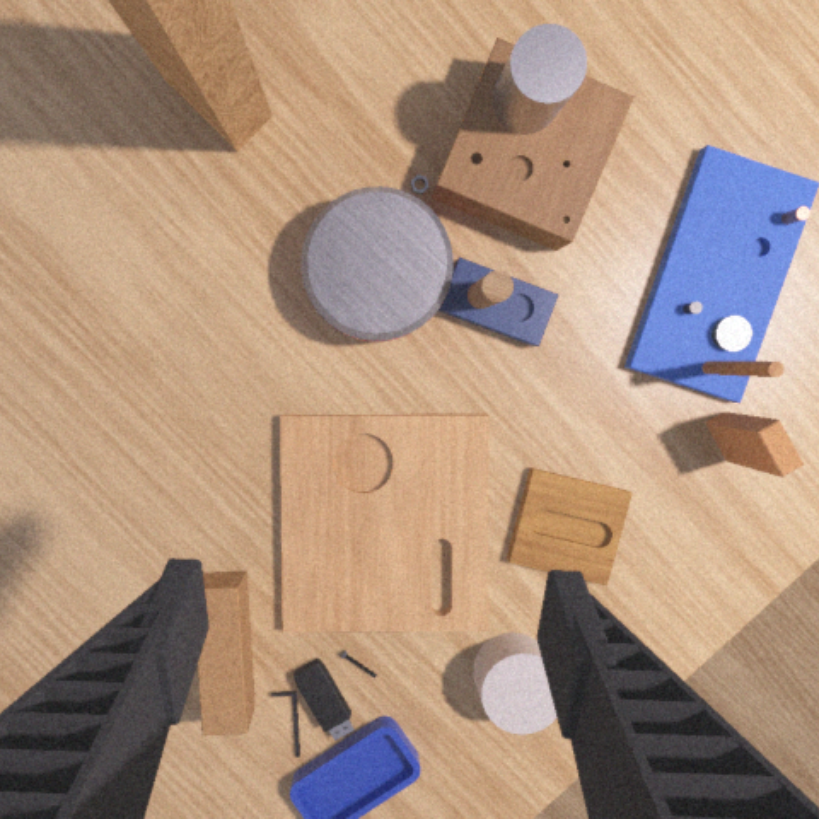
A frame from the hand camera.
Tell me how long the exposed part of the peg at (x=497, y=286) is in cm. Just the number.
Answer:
4.9
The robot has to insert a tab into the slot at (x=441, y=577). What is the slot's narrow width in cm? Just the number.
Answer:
1.3
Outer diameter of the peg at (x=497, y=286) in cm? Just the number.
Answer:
1.6
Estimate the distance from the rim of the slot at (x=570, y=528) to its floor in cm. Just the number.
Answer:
0.5
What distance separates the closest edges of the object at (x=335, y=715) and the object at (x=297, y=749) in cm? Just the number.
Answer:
0.4
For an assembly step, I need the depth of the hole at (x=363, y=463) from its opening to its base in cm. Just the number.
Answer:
0.5
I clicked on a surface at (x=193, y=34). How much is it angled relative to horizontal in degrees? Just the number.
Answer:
90
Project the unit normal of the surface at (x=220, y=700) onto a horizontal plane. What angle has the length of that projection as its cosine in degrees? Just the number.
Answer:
90
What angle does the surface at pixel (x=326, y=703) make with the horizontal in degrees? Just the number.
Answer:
0
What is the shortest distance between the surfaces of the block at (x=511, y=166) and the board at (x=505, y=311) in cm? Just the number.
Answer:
2.6
